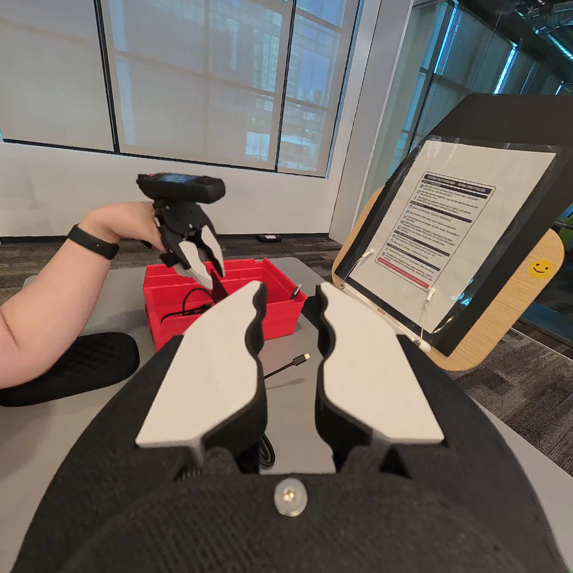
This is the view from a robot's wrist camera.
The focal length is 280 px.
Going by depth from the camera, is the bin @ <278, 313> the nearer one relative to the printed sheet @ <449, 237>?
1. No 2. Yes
1
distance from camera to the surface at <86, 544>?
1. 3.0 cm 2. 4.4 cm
2
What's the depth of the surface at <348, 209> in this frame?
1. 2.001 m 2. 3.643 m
2
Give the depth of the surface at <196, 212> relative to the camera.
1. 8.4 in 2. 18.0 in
2
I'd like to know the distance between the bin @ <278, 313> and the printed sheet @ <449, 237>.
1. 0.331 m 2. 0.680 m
1
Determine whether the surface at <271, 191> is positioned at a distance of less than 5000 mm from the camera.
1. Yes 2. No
1
